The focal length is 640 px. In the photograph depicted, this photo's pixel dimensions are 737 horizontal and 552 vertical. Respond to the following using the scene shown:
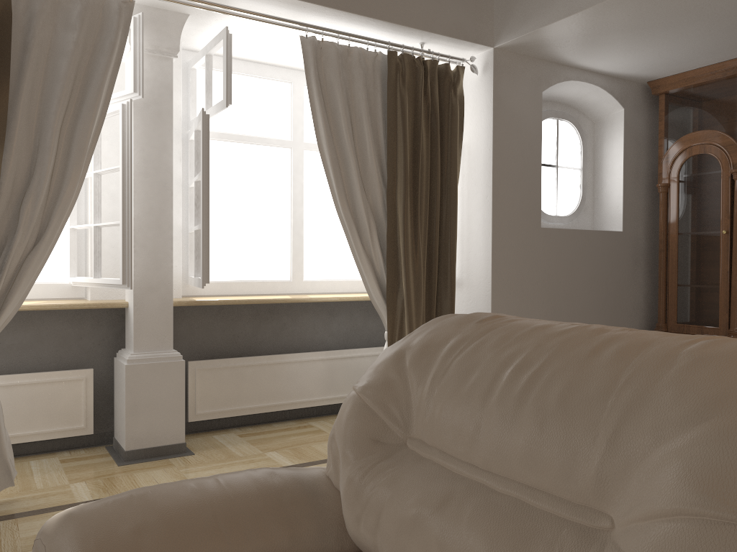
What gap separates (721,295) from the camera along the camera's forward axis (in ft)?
13.4

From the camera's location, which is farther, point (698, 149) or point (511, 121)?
point (698, 149)

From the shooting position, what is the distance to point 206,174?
10.7 feet

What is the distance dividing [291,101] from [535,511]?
3.71 meters

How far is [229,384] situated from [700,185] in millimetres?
3289

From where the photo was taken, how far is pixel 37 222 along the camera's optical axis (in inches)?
107

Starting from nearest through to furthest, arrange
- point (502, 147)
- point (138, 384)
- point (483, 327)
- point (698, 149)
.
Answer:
point (483, 327)
point (138, 384)
point (502, 147)
point (698, 149)

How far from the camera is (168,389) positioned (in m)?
3.31

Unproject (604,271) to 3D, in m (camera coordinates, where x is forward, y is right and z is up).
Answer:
(4.36, 1.61, 0.03)

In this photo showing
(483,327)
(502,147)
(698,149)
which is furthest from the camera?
(698,149)

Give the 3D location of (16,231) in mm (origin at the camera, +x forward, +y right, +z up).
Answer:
(2655, -1463, 187)

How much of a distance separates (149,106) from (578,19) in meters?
2.28

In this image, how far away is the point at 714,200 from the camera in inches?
163

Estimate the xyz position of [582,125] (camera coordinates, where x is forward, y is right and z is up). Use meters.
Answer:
(4.57, 1.53, 1.08)

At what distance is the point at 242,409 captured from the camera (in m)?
3.84

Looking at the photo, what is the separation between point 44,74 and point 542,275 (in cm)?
294

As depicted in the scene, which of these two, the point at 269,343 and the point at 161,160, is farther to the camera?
the point at 269,343

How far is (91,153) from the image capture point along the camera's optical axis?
111 inches

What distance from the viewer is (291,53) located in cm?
392

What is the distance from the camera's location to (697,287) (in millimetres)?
4232

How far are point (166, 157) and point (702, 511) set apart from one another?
10.2 ft

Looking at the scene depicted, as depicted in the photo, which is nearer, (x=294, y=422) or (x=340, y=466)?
(x=340, y=466)

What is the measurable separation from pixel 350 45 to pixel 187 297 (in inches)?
70.1
